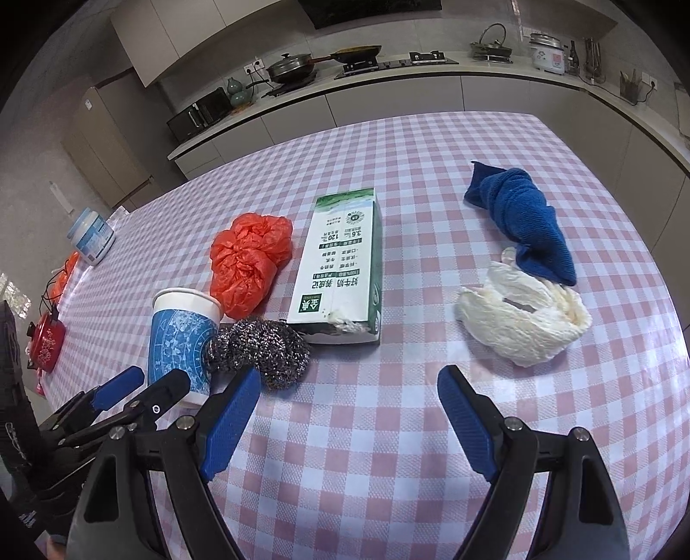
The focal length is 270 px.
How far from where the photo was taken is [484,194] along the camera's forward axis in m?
0.198

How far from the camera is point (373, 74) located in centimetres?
106.1

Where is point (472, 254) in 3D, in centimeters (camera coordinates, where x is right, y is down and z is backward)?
(10.2, -3.5, -19.6)

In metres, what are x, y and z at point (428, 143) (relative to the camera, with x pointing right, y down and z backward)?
(0.116, -0.218, -0.317)

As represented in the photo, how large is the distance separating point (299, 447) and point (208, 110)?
2.180 m

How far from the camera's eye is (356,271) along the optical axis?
0.170 meters

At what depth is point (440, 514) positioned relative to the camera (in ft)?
0.343

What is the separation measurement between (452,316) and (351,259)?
80 mm

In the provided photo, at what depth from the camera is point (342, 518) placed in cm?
11.8

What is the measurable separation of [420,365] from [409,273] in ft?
0.247

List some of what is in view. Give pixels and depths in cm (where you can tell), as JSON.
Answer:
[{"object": "small red kettle", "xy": [45, 340]}, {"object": "blue cloth", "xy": [522, 224], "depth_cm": 15.4}, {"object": "crumpled white tissue", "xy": [522, 323], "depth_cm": 12.1}, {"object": "carton", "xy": [341, 267], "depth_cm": 17.7}, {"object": "scrubber", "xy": [263, 345], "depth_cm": 15.6}]

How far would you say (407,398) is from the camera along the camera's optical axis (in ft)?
0.499

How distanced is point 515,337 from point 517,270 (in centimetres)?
5.3

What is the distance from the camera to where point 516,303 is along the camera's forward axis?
157mm

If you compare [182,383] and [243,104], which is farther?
[243,104]

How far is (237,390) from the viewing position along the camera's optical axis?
91mm

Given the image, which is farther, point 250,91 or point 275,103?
point 250,91

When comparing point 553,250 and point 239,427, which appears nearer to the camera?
point 239,427
